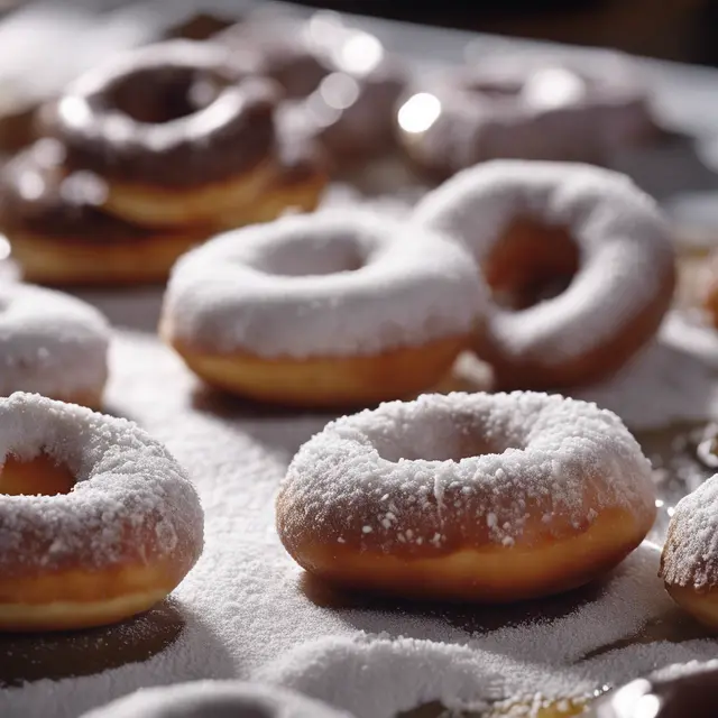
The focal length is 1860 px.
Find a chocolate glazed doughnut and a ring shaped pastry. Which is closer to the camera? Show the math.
Chocolate glazed doughnut: pixel (172, 132), depth ≈ 61.7 cm
Ring shaped pastry: pixel (466, 496), depth ≈ 42.7 cm
Comparison: 42.7 < 61.7
Closer: ring shaped pastry
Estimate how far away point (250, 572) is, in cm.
44.9
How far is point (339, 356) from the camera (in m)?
0.524
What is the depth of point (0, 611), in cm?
41.2
